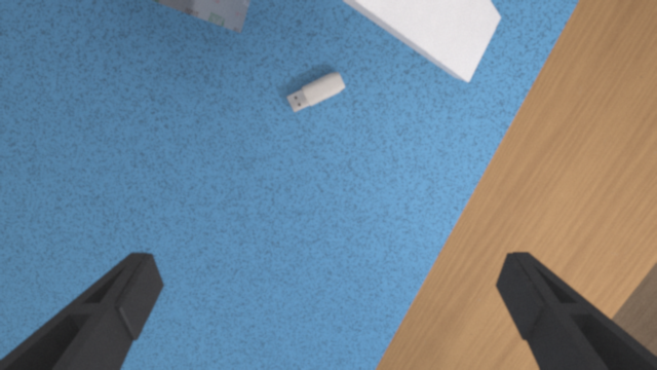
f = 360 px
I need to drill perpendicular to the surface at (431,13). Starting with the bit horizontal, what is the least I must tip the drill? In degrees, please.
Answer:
42
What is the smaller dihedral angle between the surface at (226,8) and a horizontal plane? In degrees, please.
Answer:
90
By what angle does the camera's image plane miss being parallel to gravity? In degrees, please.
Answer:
71
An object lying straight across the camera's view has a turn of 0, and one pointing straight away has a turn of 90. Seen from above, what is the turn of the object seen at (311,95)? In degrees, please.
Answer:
25
